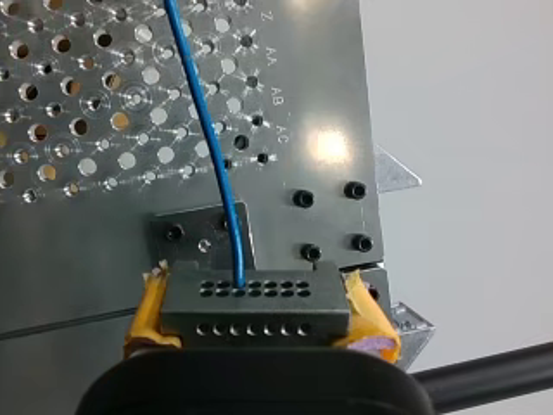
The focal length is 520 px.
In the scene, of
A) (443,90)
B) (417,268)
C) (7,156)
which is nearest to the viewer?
(7,156)

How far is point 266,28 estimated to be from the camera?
0.27m

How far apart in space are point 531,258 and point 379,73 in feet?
0.54

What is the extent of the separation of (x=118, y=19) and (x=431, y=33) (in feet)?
0.57

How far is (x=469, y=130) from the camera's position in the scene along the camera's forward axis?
0.32m

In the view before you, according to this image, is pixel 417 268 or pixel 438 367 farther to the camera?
pixel 438 367

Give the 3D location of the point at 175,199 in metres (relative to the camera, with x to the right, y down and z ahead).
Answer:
(-0.053, -0.004, 0.271)

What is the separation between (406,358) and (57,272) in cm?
21.4

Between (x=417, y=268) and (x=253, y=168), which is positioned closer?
(x=253, y=168)

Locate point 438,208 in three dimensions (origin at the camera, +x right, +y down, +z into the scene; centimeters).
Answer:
(10.0, 0.1, 33.0)

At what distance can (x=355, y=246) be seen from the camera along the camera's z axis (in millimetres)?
294

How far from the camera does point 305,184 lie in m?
0.28

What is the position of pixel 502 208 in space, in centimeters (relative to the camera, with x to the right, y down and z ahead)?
(14.3, 0.1, 34.1)

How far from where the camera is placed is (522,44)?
0.32 m

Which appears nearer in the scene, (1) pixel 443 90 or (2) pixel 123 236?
(2) pixel 123 236

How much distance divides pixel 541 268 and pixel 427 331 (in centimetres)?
9.5

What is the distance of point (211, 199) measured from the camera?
275 millimetres

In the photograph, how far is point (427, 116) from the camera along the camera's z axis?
1.032ft

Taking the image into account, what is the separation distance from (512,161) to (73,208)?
0.860 ft

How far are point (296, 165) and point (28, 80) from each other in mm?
141

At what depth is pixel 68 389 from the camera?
27.3cm

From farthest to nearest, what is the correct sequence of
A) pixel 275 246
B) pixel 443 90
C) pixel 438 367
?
pixel 438 367 → pixel 443 90 → pixel 275 246

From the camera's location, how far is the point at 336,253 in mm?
294
